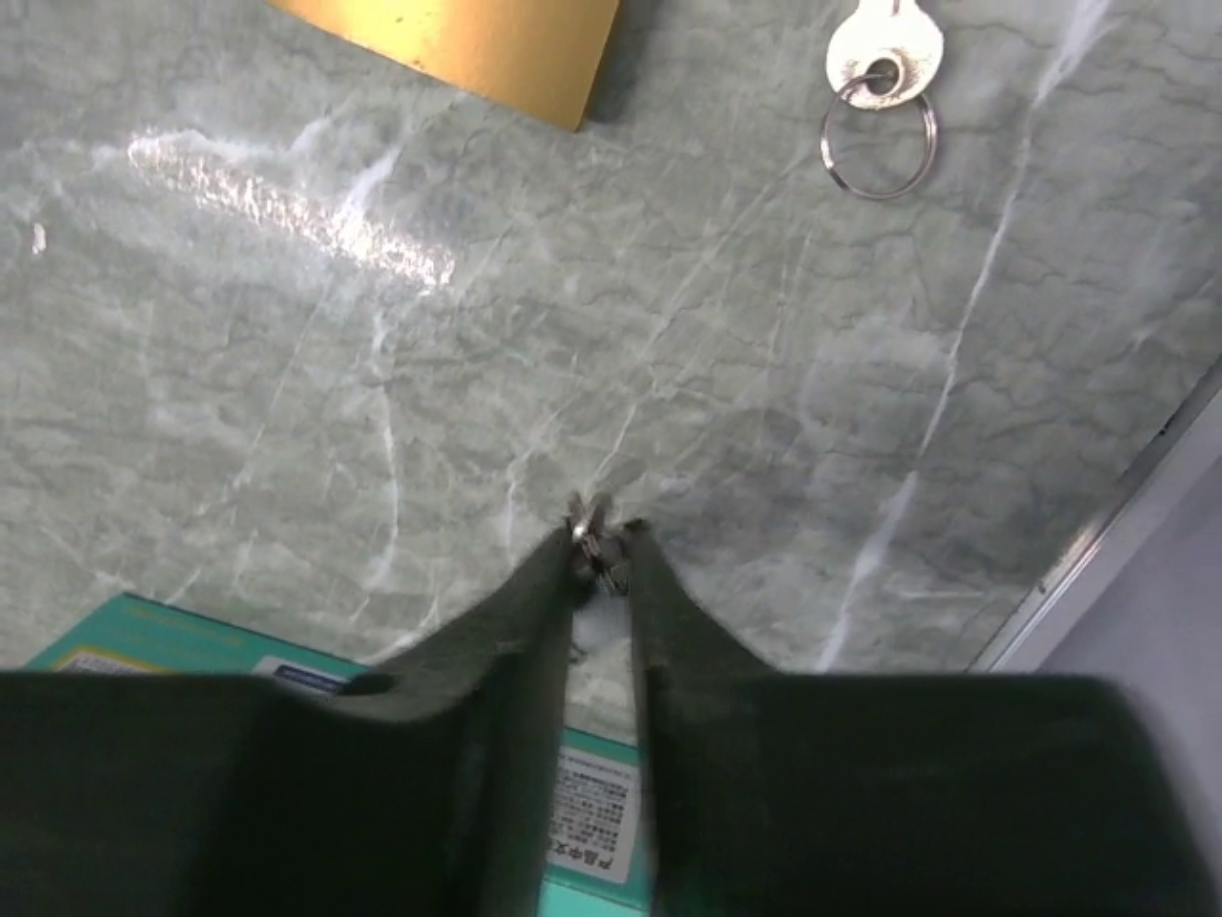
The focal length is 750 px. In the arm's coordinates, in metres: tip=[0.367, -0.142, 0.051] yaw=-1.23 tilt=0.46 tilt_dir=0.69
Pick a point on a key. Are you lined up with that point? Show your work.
Key: at (898, 33)
Going straight down, the gripper lands at: (631, 461)
Gap right in the image ≈ 0.050 m
Gap up in the image ≈ 0.092 m
Image right, in the arm's axes = (cos(yaw), sin(yaw)) = (cos(-1.23), sin(-1.23)) = (0.334, -0.942)
Image up, in the arm's axes = (-sin(yaw), cos(yaw)) = (0.942, 0.334)
Move = gap right · image right + gap up · image up = 0.050 · (0.334, -0.942) + 0.092 · (0.942, 0.334) = (0.103, -0.016) m
New position = tip + move = (0.367, -0.142) + (0.103, -0.016) = (0.470, -0.158) m
Length of the move = √(0.103² + (-0.016)²) = 0.104 m
Lined up (within 0.02 m)? 0.104 ≥ 0.02, so no
